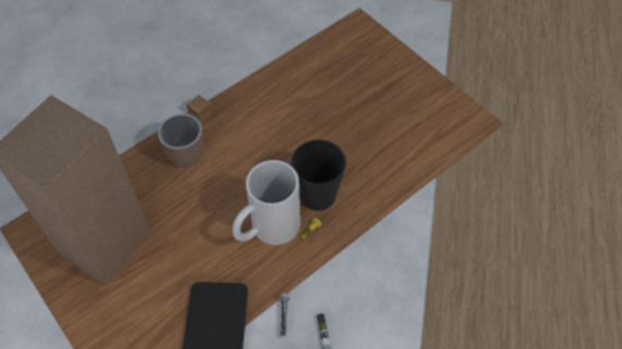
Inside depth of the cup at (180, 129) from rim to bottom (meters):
0.058
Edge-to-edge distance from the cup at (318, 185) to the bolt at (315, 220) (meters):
0.014
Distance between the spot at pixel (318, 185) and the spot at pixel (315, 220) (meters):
0.078
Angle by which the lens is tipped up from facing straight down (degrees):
32
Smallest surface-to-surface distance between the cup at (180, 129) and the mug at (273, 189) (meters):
0.115
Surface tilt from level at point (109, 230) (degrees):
90
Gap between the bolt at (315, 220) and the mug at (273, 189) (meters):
0.008
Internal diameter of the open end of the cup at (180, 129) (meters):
0.056
